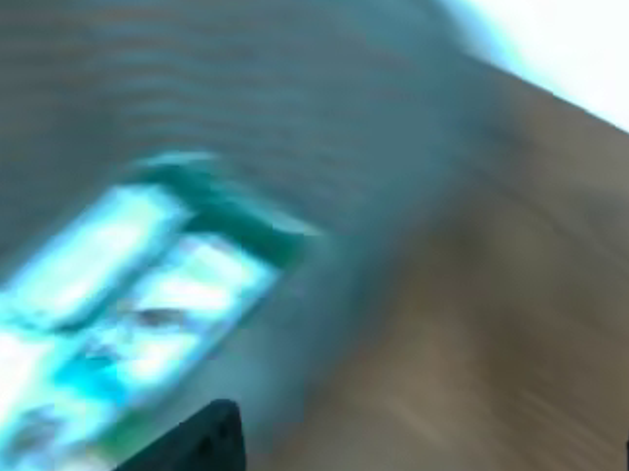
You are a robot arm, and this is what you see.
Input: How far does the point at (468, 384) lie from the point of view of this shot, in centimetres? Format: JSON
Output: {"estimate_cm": 47.0}
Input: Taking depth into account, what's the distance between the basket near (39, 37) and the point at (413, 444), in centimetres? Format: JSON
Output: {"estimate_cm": 35.5}
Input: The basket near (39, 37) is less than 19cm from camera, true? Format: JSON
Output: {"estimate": false}
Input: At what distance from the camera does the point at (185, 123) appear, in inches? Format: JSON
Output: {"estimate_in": 20.2}
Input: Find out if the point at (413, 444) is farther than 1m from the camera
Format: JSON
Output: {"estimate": false}
